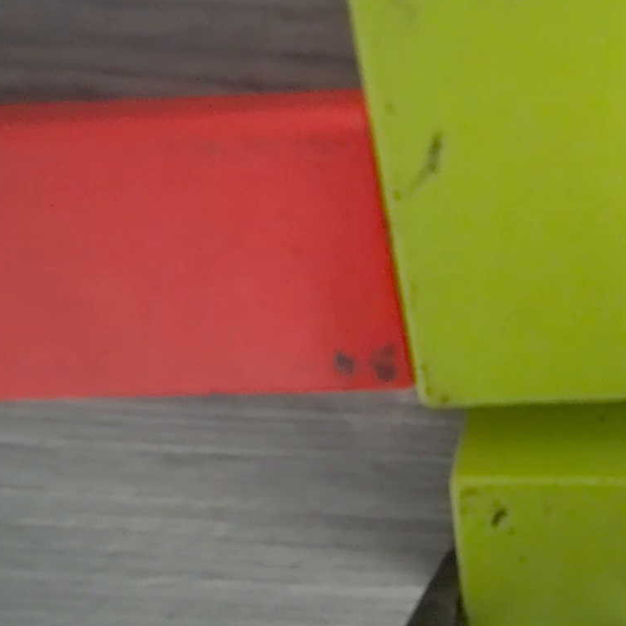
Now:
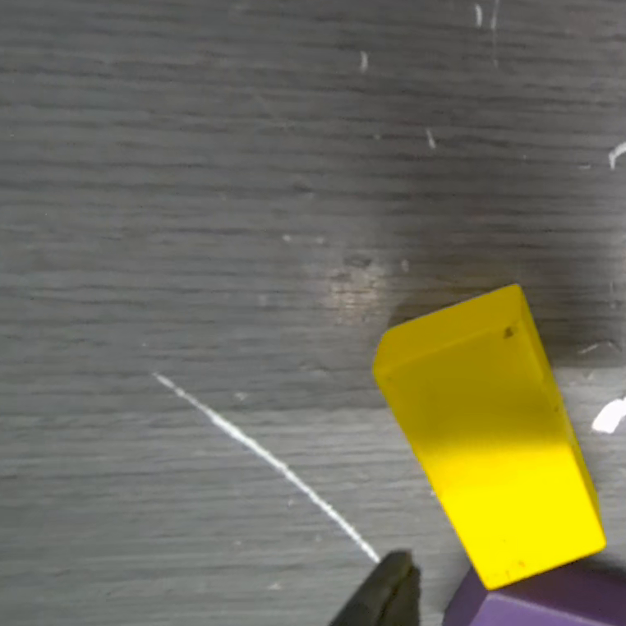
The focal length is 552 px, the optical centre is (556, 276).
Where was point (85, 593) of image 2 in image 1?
out of view
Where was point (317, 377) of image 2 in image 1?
out of view
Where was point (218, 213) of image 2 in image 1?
out of view
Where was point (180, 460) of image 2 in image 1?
out of view
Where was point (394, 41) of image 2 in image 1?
out of view
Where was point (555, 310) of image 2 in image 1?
out of view
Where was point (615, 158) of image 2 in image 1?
out of view
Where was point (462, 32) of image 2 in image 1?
out of view
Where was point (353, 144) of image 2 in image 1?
out of view
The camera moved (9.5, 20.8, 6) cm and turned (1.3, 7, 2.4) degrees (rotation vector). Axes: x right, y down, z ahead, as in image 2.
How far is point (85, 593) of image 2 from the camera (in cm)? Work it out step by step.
Match in image 1: out of view, so can't triangulate
Depth ≈ 13.1 cm
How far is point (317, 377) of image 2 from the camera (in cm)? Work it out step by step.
Match in image 1: out of view, so can't triangulate
Depth ≈ 11.7 cm
